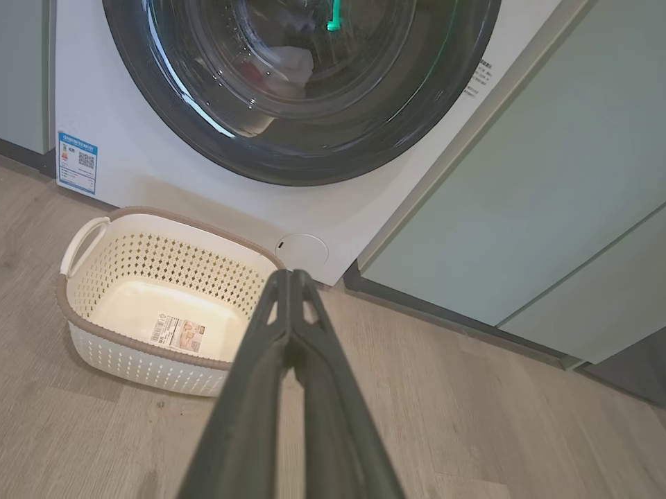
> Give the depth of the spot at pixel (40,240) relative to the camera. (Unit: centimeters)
54.0 centimeters.
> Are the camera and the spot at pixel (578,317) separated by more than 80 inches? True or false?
False.
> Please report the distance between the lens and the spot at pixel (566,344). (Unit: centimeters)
99.5 centimeters.
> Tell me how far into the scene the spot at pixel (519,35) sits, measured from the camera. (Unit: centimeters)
45.3 centimeters.
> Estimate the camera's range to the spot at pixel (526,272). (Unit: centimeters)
78.8 centimeters.
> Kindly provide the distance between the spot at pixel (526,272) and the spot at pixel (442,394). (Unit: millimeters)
326 millimeters.
